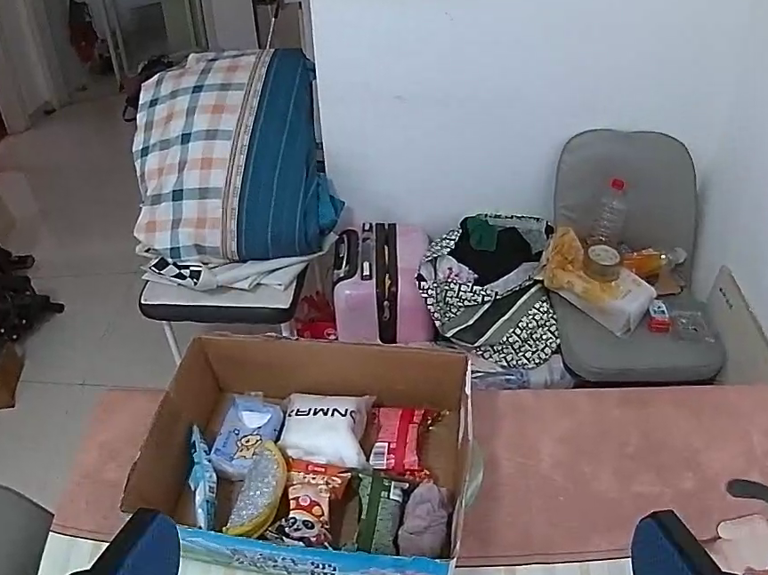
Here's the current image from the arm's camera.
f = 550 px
Is a white pillow pack in the frame?
yep
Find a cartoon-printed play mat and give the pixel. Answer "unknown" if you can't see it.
unknown
